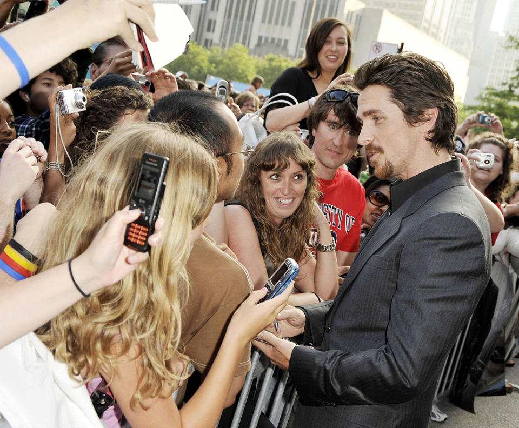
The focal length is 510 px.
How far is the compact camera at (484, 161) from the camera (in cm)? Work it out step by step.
Edge pixels: (477, 161), (494, 161)
Actual size ≈ 15.0 cm
Size in the image = 494 - 477 = 17 px
Depth = focal length · actual size / size in the image = 510 · 15.0 / 17 = 450.0 cm
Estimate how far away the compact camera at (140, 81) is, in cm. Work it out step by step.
Edge pixels: (132, 73), (150, 91)
Actual size ≈ 20.7 cm
Size in the image = √((150 - 132)² + (91 - 73)²) = 25 px
Depth = focal length · actual size / size in the image = 510 · 20.7 / 25 = 422.3 cm
